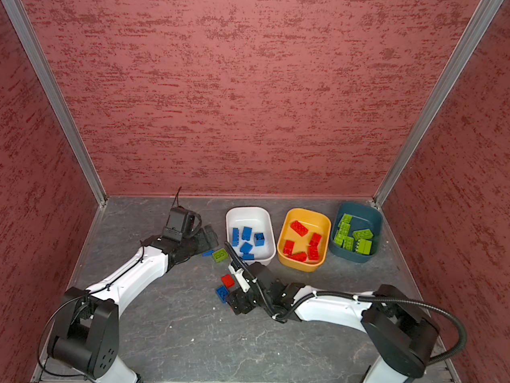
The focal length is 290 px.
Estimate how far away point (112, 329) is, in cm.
46.7
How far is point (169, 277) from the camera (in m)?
0.998
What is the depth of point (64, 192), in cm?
100.5
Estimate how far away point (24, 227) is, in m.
0.800
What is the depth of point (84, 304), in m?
0.489
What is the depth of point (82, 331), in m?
0.479
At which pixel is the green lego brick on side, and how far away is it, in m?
(364, 246), 1.044 m
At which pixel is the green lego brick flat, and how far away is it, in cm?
(363, 234), 109.8 cm
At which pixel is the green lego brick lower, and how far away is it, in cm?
(344, 231), 108.1 cm
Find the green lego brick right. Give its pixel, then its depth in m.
(345, 224), 1.113 m
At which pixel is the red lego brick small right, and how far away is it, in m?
(297, 226), 1.121 m
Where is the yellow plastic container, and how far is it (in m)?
(303, 239), 1.097 m
